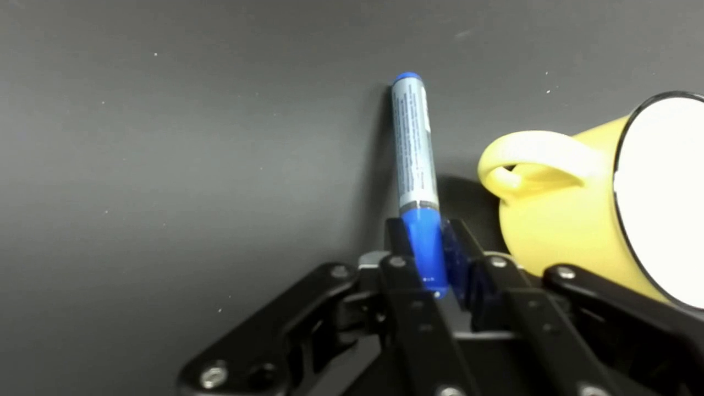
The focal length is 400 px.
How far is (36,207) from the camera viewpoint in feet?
0.592

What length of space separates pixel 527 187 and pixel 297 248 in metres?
0.125

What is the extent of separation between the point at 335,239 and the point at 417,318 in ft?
0.410

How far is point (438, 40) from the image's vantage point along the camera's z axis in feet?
0.824

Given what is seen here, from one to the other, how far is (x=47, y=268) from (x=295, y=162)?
12.1cm

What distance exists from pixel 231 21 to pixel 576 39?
0.758 ft

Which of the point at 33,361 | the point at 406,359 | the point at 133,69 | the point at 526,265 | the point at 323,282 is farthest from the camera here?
the point at 526,265

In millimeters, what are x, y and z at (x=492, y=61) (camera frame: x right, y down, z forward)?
(89, -90, 260)

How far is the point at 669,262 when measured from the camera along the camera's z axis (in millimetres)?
168

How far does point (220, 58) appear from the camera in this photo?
0.696ft

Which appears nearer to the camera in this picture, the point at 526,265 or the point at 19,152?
the point at 19,152

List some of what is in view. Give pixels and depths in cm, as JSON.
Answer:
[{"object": "black table", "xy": [219, 164], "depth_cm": 20.5}, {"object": "yellow cup", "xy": [572, 219], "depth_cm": 19.5}]

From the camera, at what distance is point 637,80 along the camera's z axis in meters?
0.293

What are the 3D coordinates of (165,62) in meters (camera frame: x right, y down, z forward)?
(-0.095, -0.069, 0.204)

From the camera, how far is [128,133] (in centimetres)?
19.5

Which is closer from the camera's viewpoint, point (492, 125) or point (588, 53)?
point (492, 125)

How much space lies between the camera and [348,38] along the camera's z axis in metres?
0.234

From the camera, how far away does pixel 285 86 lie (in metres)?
0.220
